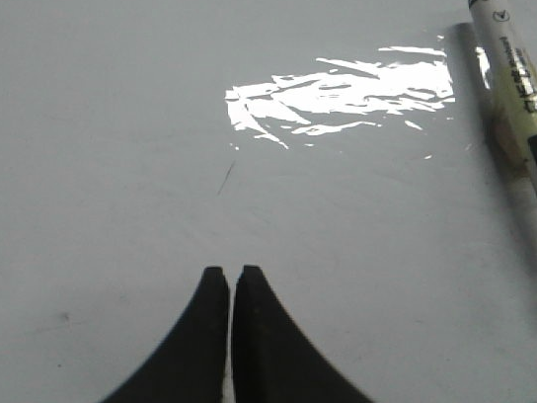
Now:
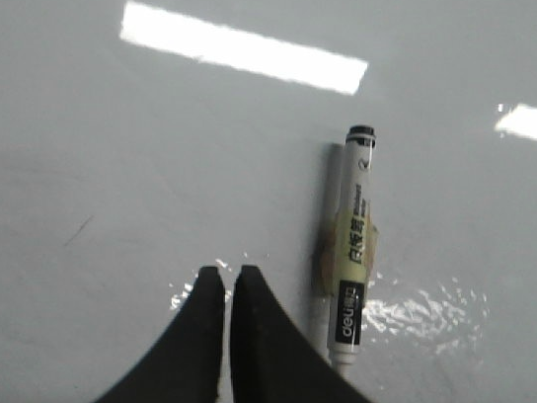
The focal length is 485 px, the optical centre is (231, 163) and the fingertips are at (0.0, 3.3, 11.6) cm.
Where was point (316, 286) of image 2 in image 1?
[503, 170]
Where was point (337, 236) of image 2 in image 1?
[502, 99]
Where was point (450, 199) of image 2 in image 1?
out of view
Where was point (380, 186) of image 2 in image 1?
[533, 30]
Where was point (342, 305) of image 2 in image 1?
out of view
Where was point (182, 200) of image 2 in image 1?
[315, 123]
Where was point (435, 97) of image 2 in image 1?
out of view
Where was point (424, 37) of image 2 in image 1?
out of view
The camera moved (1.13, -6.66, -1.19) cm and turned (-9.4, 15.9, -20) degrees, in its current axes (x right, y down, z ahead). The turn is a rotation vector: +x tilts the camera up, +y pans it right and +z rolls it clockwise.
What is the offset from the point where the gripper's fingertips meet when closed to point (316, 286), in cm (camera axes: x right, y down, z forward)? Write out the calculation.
In image 1: (503, 170)
Lens distortion: small
Without the rotation = (503, 170) rotated by (9.4, -15.9, 20) degrees = (345, 156)
Parallax in y = 156 - 286 = -130 px
Pixels from centre = 156 - 163 = -7 px
Depth = (focal length * move down - pixels from centre * move ahead) / parallax = (485 * (-6.66) - (-7) * (-1.19)) / (-130) = (-3230.1 - 8.33) / (-130) = -3238.43 / (-130) = 24.9 cm
Right of the camera = (x - centre x) * depth / focal length = (316 - 231) * 24.9 / 485 = 4.4 cm
Down from the camera = (y - centre y) * depth / focal length = (286 - 163) * 24.9 / 485 = 6.3 cm
From the fingertips = (right, down, depth) - fingertips = (4.4, 6.3, 24.9) - (0.0, 3.3, 11.6) = (4.4, 3.0, 13.3) cm
Between the fingers? no
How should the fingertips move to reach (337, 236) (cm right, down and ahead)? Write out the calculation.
In image 1: (502, 99)
Lens distortion: small
Without the rotation = (502, 99) rotated by (9.4, -15.9, 20) degrees = (369, 96)
Parallax in y = 96 - 236 = -140 px
Pixels from centre = 96 - 163 = -67 px
Depth = (focal length * move down - pixels from centre * move ahead) / parallax = (485 * (-6.66) - (-67) * (-1.19)) / (-140) = (-3230.1 - 79.73) / (-140) = -3309.83 / (-140) = 23.6 cm
Right of the camera = (x - centre x) * depth / focal length = (337 - 231) * 23.6 / 485 = 5.2 cm
Down from the camera = (y - centre y) * depth / focal length = (236 - 163) * 23.6 / 485 = 3.6 cm
From the fingertips = (right, down, depth) - fingertips = (5.2, 3.6, 23.6) - (0.0, 3.3, 11.6) = (5.2, 0.3, 12.0) cm
Between the fingers? no
